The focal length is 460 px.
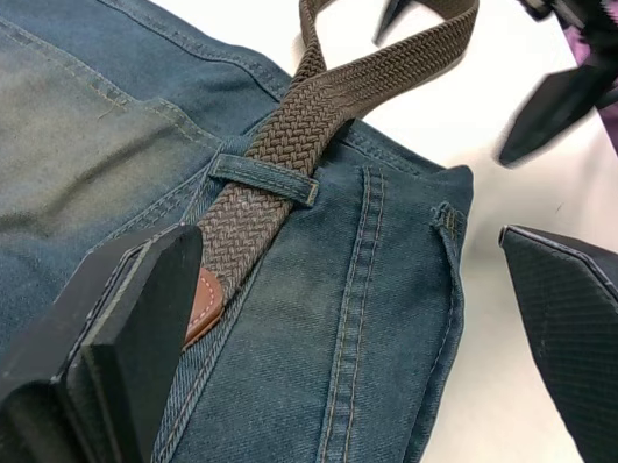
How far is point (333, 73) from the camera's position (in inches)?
10.62

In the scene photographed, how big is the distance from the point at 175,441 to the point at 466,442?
0.120m

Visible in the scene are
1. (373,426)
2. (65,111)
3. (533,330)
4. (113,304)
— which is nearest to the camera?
(113,304)

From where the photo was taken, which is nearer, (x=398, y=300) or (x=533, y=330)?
(x=533, y=330)

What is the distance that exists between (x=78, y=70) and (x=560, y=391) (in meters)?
0.278

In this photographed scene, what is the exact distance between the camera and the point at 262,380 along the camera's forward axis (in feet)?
0.591

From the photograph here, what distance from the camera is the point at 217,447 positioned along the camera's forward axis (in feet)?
0.535

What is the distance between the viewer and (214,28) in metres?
0.302

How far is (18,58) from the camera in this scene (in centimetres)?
25.6

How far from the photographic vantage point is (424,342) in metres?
0.208

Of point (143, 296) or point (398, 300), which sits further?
point (398, 300)

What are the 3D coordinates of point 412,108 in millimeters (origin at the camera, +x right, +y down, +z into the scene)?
(71, -84, 310)

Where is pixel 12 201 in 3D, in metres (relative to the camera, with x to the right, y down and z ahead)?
(-0.130, -0.013, 0.204)

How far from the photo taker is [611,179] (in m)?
0.307

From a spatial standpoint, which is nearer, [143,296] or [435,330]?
[143,296]

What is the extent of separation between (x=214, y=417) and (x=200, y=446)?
1.1cm

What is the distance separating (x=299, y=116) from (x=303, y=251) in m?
0.078

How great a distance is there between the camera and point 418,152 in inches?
11.17

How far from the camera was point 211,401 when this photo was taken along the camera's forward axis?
17.1 centimetres

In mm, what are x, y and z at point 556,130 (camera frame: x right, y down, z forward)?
(102, -41, 182)

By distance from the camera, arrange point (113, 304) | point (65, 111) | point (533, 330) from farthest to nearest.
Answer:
point (65, 111), point (533, 330), point (113, 304)

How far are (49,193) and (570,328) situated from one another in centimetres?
21.6

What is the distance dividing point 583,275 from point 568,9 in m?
0.157
